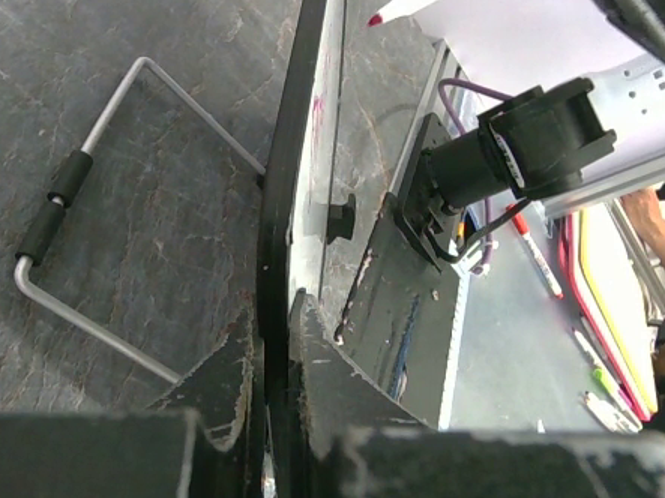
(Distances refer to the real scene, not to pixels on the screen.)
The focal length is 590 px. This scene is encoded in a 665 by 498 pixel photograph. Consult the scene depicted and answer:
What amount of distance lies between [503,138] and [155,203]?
30.6 cm

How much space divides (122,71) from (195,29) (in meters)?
0.082

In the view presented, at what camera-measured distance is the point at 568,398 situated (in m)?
0.689

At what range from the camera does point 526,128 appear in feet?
1.528

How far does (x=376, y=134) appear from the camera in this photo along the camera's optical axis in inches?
20.61

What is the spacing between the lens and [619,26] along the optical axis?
0.802ft

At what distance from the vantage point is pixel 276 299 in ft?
0.354

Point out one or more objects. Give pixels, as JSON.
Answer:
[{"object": "wire stand", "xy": [72, 177]}]

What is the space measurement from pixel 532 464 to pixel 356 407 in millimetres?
49

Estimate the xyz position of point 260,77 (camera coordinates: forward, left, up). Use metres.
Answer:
(0.401, 0.050, 0.119)

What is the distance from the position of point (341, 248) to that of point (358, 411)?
338 millimetres

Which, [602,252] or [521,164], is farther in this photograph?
[602,252]

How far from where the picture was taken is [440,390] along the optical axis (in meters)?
0.452

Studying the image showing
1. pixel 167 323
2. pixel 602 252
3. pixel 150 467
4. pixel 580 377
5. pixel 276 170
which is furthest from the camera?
pixel 602 252

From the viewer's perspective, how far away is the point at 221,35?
38.1 centimetres

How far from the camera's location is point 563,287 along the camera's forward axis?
823 millimetres

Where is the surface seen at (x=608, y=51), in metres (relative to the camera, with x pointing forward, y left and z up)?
(0.765, -0.350, 0.252)

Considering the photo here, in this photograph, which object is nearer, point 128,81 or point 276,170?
point 276,170
